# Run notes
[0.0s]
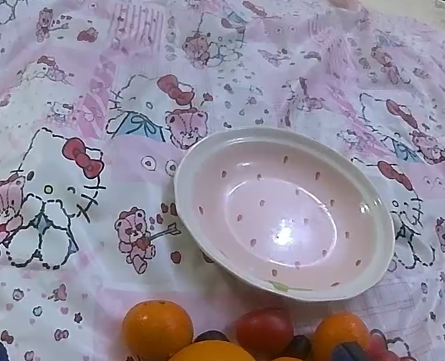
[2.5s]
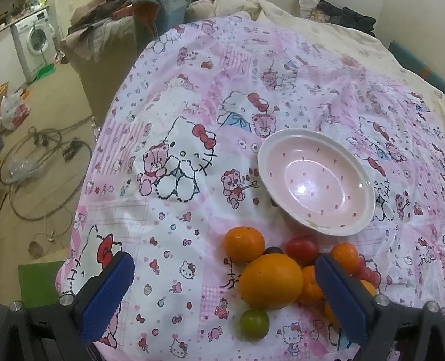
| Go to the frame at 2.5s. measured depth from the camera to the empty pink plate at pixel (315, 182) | 31.2 cm |
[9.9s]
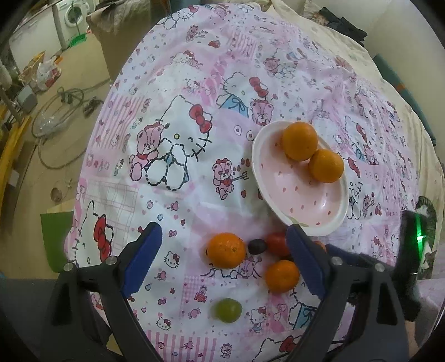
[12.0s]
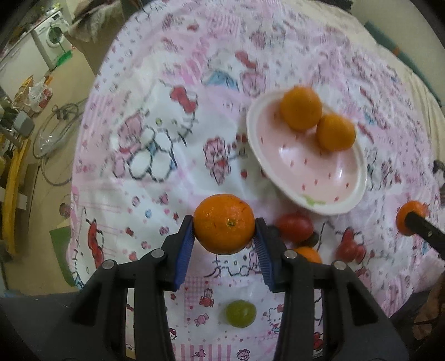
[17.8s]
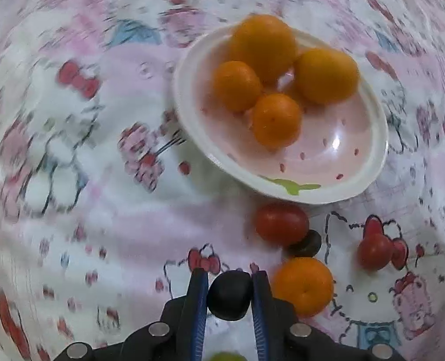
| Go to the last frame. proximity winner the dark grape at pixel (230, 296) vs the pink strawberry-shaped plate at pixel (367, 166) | the dark grape |
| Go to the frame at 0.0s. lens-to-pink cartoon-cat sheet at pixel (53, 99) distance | 35.2 cm |
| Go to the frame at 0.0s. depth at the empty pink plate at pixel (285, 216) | 34.1 cm |
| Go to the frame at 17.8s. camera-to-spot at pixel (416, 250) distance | 20.2 cm |
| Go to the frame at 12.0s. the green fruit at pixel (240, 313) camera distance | 12.1 cm |
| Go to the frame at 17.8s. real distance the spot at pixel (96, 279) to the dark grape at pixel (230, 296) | 10.8 cm |
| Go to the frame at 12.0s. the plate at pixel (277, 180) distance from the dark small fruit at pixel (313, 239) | 8.0 cm |
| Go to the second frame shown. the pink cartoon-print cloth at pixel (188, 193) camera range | 25.3 cm |
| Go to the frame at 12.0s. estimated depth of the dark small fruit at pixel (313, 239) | 16.5 cm |
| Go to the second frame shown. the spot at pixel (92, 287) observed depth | 6.8 cm |
